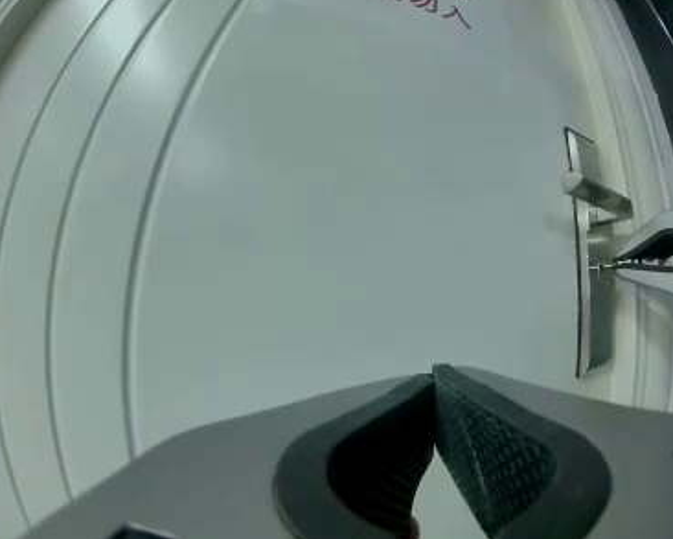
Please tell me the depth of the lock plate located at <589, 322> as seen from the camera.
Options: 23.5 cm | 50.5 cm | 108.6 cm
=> 23.5 cm
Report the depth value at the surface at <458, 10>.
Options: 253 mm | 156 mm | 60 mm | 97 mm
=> 253 mm
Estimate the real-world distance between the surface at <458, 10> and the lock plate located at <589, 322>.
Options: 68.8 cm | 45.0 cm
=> 45.0 cm
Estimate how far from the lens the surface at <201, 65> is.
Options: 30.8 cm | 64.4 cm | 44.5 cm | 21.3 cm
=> 21.3 cm
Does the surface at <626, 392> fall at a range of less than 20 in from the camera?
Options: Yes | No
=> Yes
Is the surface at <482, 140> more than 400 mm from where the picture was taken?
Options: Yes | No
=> No
